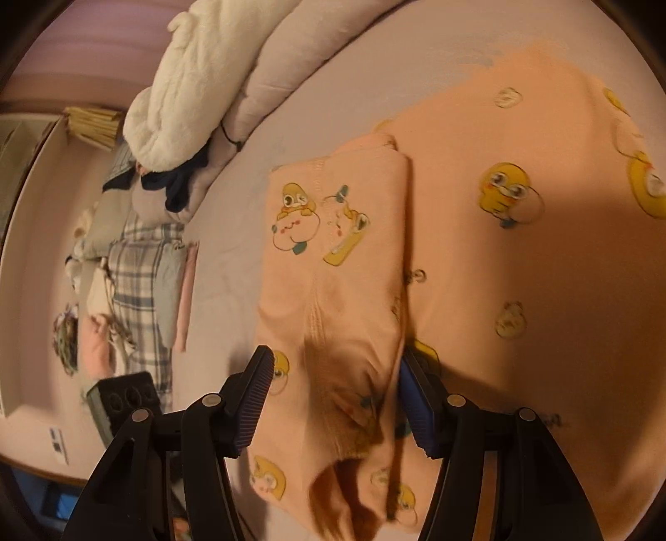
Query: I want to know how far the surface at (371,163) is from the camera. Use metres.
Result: about 0.114 metres
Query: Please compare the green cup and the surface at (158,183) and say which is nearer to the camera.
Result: not in the image
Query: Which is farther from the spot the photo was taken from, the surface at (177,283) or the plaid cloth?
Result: the plaid cloth
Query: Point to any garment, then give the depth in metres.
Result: (333,258), 0.125 metres
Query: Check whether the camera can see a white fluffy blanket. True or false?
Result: true
